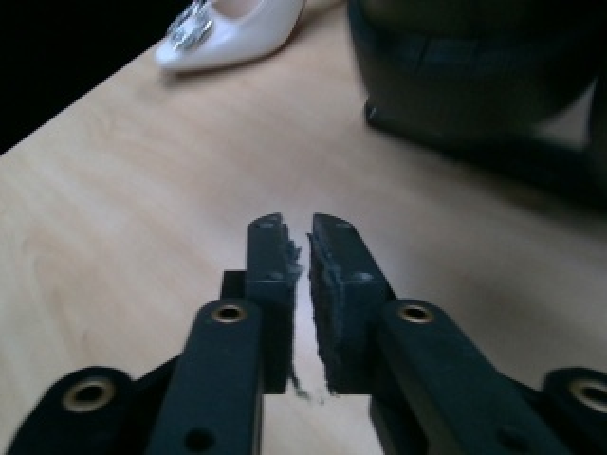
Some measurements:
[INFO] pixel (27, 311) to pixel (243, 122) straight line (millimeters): 210
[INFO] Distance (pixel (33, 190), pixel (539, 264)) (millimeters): 379
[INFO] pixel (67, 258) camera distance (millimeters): 280
